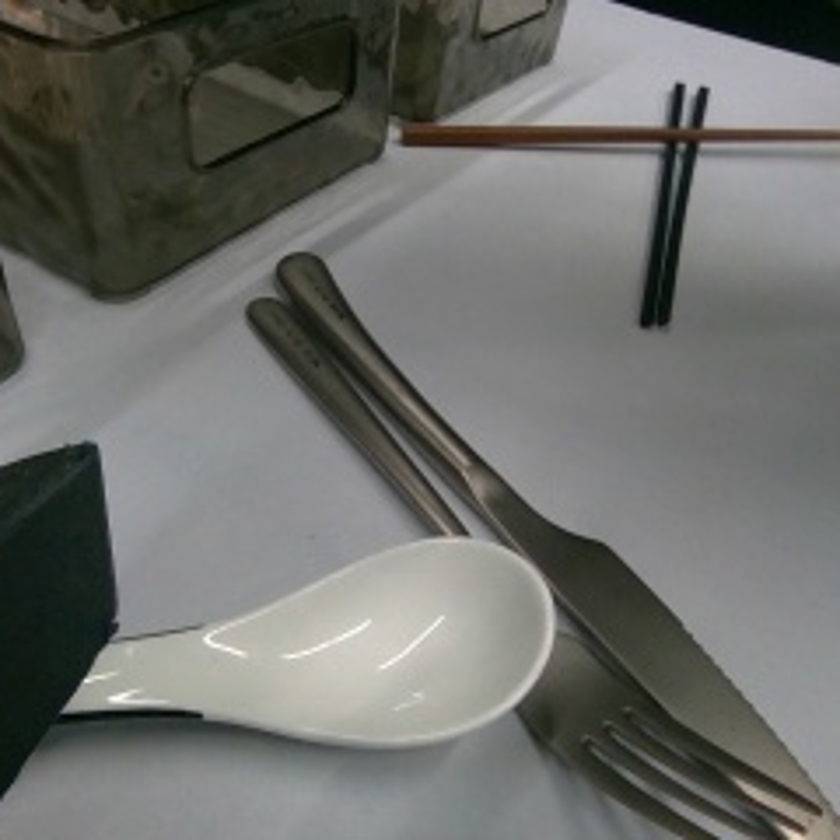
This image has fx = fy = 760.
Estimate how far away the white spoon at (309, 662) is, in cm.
15.5
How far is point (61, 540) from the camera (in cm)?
7.6
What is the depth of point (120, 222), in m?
0.218
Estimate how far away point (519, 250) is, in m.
0.285
